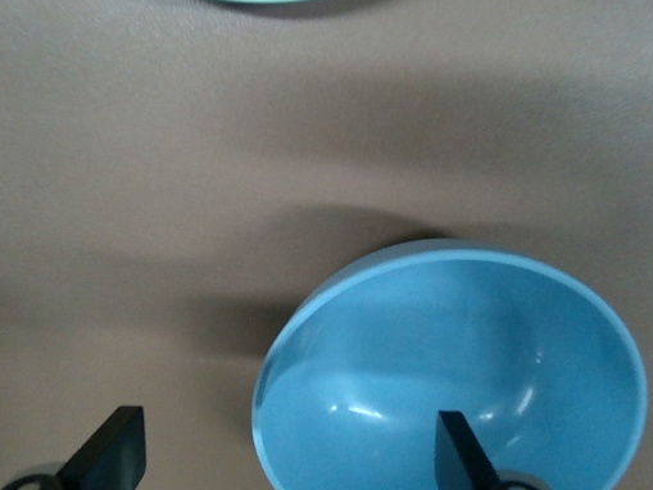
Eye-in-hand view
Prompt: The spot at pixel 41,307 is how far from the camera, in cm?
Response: It's about 22.3 centimeters away.

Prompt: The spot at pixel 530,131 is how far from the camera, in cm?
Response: It's about 19.0 centimeters away.

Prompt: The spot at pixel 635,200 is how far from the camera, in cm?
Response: It's about 19.8 centimeters away.

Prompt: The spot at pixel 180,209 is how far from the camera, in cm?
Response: It's about 20.4 centimeters away.

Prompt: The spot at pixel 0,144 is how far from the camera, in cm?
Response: It's about 19.7 centimeters away.

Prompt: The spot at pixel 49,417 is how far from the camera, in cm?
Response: It's about 24.5 centimeters away.

